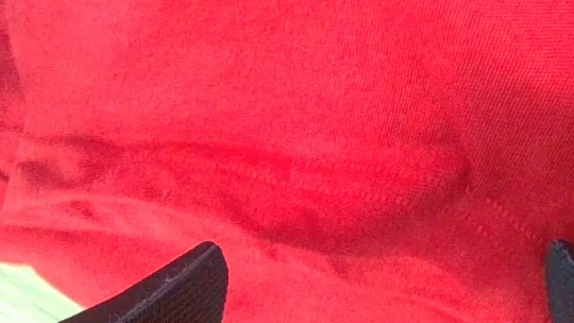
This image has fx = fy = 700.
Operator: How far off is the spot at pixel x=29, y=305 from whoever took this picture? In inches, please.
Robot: ~11 in
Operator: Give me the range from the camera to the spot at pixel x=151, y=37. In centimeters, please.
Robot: ~17 cm
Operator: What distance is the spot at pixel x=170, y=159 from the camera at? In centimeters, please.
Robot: ~19 cm
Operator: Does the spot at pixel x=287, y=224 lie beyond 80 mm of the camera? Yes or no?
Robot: yes
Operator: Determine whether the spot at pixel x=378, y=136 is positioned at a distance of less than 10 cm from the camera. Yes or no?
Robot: no
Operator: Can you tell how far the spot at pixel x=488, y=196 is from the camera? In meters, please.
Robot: ~0.15 m
